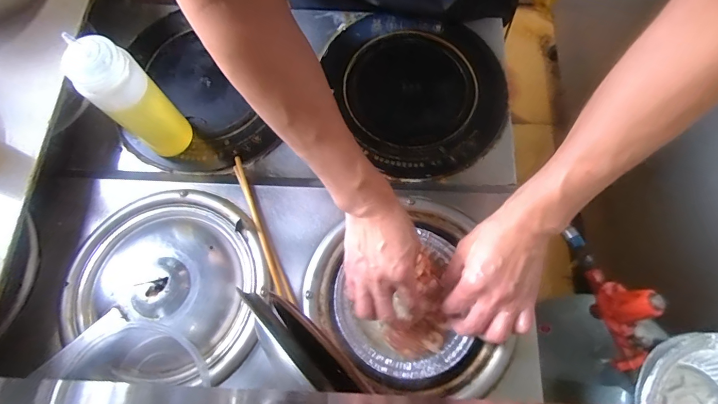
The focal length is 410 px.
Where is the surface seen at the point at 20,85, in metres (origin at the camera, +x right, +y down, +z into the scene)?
(-0.463, -0.159, 0.546)

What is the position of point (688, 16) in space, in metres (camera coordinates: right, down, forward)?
(0.254, -0.143, 0.316)

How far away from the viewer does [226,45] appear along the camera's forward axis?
0.318m

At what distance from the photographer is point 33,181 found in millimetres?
483

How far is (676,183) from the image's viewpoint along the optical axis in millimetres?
666

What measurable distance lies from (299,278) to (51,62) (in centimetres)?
47.0

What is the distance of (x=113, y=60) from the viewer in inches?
16.10

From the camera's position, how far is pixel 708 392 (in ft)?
1.711

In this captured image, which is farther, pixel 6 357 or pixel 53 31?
pixel 53 31

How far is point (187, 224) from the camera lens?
0.556 metres

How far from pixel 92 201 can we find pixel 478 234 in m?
0.508

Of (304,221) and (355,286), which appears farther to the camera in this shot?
(304,221)

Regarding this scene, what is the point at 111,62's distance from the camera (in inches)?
16.05

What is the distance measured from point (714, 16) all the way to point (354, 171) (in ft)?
1.008

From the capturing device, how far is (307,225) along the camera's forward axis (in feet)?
1.758

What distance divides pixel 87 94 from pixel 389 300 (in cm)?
38.1

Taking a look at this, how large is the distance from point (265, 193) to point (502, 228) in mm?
301

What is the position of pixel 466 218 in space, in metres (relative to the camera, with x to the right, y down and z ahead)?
(0.137, 0.021, 0.527)

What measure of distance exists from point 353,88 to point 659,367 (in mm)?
525

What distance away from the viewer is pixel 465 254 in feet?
1.515

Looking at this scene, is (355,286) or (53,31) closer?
(355,286)

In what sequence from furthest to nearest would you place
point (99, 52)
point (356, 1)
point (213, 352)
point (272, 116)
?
1. point (356, 1)
2. point (213, 352)
3. point (99, 52)
4. point (272, 116)

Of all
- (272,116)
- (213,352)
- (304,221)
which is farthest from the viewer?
(304,221)
